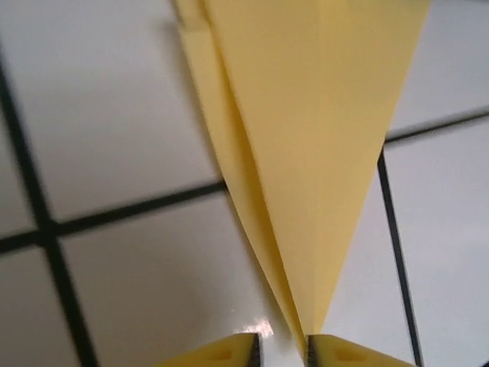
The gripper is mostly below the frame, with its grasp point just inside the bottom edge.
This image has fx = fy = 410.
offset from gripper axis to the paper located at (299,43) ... right by 0.2 inches, then up by 2.4 inches
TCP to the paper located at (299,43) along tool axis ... 2.5 inches
